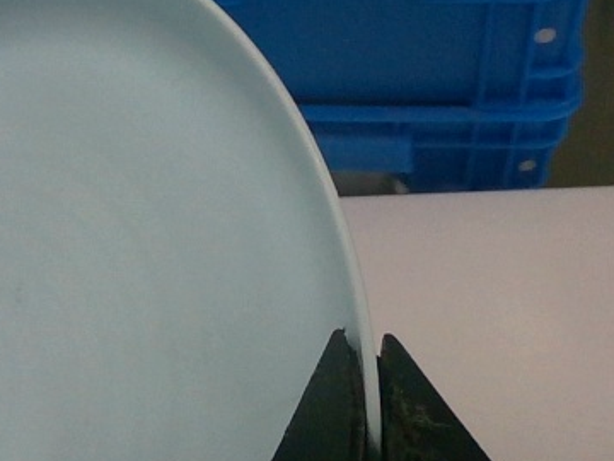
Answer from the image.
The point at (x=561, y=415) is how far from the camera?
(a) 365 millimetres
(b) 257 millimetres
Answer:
a
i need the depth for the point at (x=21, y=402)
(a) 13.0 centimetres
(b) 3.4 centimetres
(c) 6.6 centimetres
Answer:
a
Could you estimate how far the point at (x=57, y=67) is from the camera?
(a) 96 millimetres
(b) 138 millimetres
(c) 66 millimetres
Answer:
b
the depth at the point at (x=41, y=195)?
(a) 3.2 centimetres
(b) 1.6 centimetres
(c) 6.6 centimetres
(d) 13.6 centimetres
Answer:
d
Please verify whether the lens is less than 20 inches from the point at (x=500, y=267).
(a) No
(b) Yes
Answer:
b
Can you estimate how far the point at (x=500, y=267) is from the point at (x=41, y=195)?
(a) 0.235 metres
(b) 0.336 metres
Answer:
b
